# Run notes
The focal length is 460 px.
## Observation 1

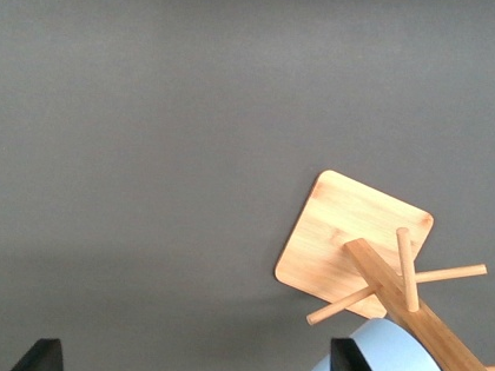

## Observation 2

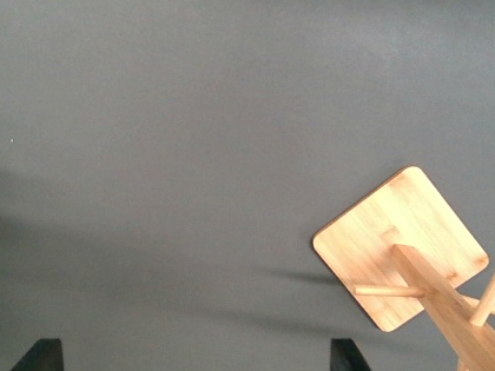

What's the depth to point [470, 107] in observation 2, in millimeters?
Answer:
563
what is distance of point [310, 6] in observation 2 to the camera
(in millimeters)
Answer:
555
